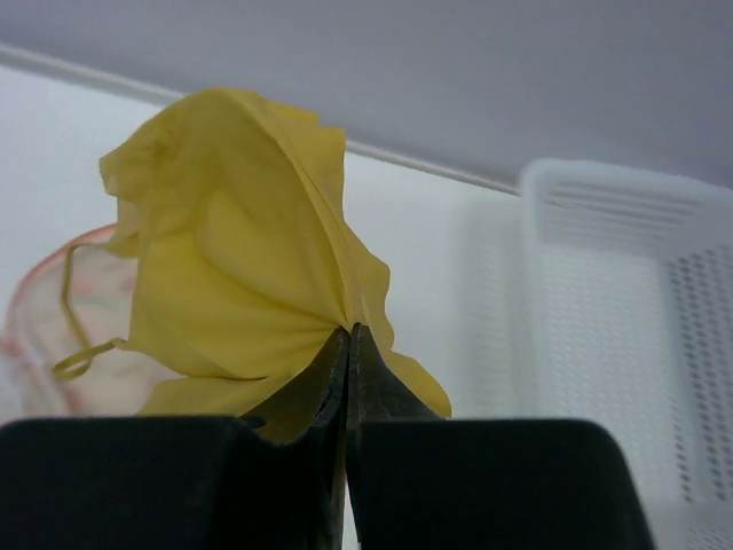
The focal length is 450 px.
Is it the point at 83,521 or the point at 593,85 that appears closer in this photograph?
the point at 83,521

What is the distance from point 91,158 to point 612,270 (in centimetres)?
56.8

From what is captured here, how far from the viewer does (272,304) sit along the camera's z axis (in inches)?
6.76

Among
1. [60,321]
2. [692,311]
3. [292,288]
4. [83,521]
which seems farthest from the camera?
[692,311]

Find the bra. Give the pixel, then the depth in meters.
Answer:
(241, 298), 0.177 meters

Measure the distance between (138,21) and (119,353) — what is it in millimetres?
301

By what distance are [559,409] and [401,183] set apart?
282mm

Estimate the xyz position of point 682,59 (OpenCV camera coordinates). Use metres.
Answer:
(0.245, -0.171, 0.350)

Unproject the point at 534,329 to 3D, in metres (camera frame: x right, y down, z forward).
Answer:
(0.150, 0.046, 0.411)

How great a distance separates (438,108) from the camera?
442 mm

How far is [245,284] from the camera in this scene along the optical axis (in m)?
0.174

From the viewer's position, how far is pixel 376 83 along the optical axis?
1.400ft

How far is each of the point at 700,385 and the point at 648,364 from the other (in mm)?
57

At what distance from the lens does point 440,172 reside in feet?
1.675

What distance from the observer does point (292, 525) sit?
0.055 meters

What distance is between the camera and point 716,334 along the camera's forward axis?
489 millimetres

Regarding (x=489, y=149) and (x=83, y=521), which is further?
(x=489, y=149)

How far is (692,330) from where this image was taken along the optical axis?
1.671 feet
